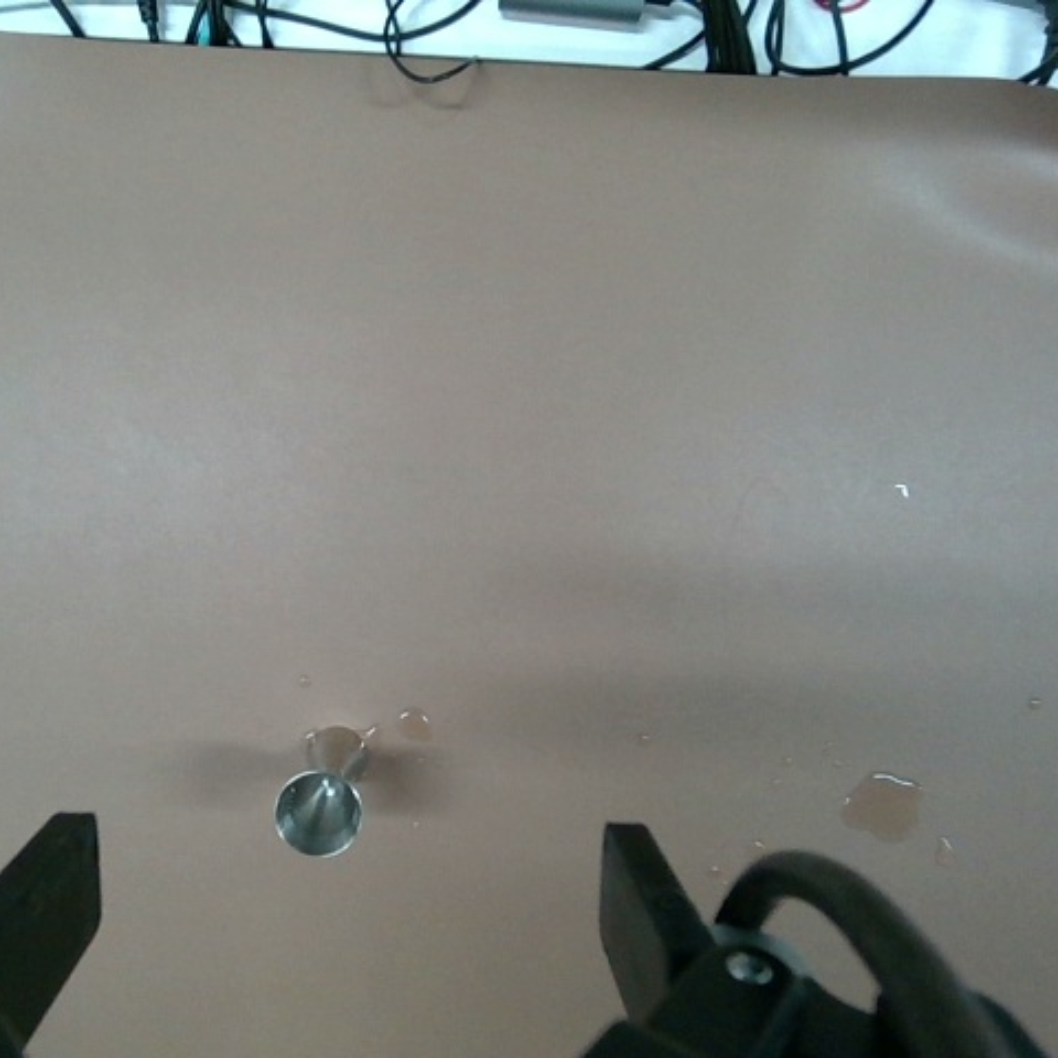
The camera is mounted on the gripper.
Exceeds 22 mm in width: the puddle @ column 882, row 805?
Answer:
yep
